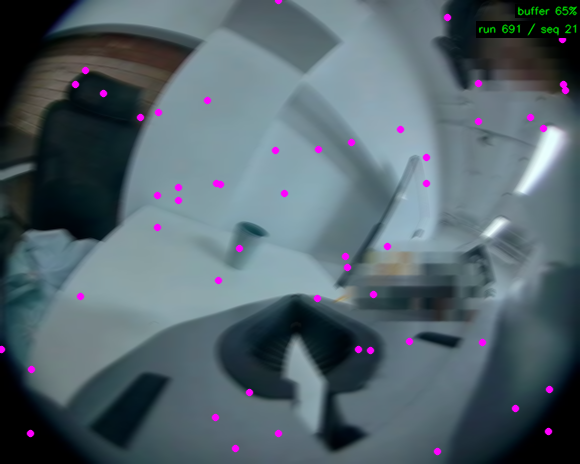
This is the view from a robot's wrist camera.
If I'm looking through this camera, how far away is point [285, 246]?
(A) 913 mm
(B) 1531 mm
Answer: (A) 913 mm
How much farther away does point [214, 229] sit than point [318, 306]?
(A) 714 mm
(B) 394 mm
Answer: (B) 394 mm
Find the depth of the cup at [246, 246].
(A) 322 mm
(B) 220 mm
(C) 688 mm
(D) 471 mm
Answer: (A) 322 mm
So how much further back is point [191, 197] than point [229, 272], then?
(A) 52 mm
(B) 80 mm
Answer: (B) 80 mm
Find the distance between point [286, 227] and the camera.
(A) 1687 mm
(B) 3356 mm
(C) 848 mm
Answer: (C) 848 mm
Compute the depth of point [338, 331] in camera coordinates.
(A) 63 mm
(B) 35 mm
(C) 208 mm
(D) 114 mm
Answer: (A) 63 mm
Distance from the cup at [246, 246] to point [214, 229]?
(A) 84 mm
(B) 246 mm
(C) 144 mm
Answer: (B) 246 mm
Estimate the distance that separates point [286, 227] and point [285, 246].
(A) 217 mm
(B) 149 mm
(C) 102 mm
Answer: (B) 149 mm
